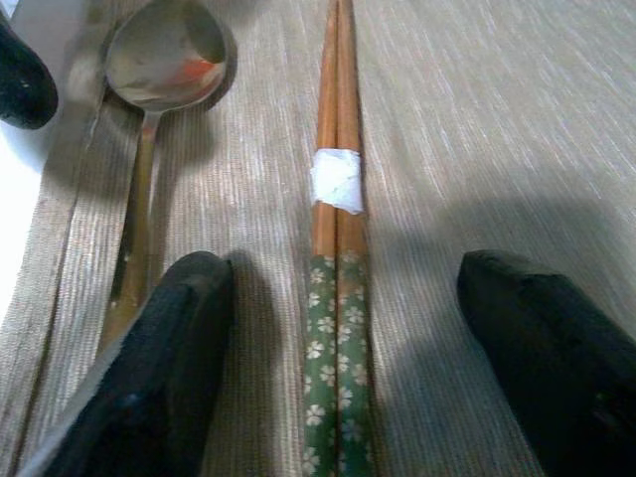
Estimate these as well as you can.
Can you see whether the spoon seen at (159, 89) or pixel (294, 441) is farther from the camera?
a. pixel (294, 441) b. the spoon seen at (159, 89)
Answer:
b.
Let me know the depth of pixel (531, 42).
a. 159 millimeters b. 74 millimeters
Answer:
a.
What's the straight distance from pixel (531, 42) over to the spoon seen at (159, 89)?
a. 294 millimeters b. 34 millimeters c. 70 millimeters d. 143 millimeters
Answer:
d.
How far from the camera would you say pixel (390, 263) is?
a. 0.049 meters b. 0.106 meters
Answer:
b.
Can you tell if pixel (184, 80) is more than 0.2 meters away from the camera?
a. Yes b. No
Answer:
b.
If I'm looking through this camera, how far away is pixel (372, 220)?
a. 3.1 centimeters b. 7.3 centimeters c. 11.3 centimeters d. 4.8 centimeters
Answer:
c.
